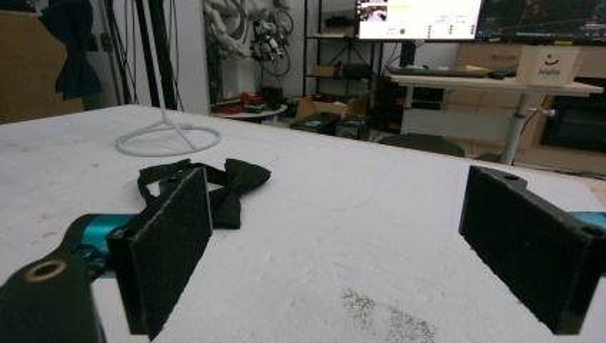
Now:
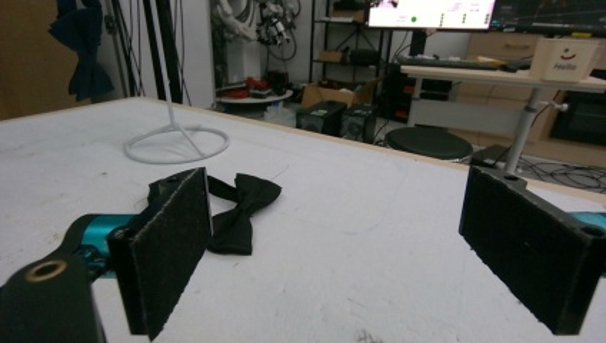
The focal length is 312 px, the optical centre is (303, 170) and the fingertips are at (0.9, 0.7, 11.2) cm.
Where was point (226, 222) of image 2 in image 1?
[215, 199]
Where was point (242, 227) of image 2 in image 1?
[231, 204]
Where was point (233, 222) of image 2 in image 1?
[222, 199]
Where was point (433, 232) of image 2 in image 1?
[421, 208]
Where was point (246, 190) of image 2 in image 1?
[235, 172]
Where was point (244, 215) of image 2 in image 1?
[233, 193]
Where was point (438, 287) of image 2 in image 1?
[424, 253]
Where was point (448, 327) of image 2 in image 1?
[433, 285]
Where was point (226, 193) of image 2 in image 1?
[217, 178]
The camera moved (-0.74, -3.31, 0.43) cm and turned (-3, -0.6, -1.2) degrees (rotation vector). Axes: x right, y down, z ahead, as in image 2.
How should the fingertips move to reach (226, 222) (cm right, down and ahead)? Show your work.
Same point in image 1: (215, 199)
Lens distortion: small
Corrected for the turn = (215, 199) rotated by (3, 0.6, 1.2) degrees = (218, 181)
Disparity in y = 181 - 222 = -41 px
Pixels from centre = 181 - 170 = 11 px
Depth = (focal length · move down - pixels from centre · move ahead) / disparity = (312 · (-3.31) - 11 · 0.43) / (-41) = (-1032.72 - 4.73) / (-41) = -1037.45 / (-41) = 25.3 cm
Right of the camera = (x - centre x) · depth / focal length = (226 - 303) · 25.3 / 312 = -6.2 cm
Down from the camera = (y - centre y) · depth / focal length = (222 - 170) · 25.3 / 312 = 4.2 cm
From the fingertips = (right, down, depth) - fingertips = (-6.2, 4.2, 25.3) - (0.9, 0.7, 11.2) = (-7.1, 3.5, 14.1) cm
Would the fingertips close on that exact spot? no
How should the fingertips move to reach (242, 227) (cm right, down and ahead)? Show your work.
Same point in image 1: (231, 204)
Lens distortion: small
Corrected for the turn = (231, 204) rotated by (3, 0.6, 1.2) degrees = (234, 186)
Disparity in y = 186 - 227 = -41 px
Pixels from centre = 186 - 170 = 16 px
Depth = (focal length · move down - pixels from centre · move ahead) / disparity = (312 · (-3.31) - 16 · 0.43) / (-41) = (-1032.72 - 6.88) / (-41) = -1039.6 / (-41) = 25.4 cm
Right of the camera = (x - centre x) · depth / focal length = (242 - 303) · 25.4 / 312 = -5.0 cm
Down from the camera = (y - centre y) · depth / focal length = (227 - 170) · 25.4 / 312 = 4.6 cm
From the fingertips = (right, down, depth) - fingertips = (-5.0, 4.6, 25.4) - (0.9, 0.7, 11.2) = (-5.9, 3.9, 14.2) cm
Would the fingertips close on that exact spot? no
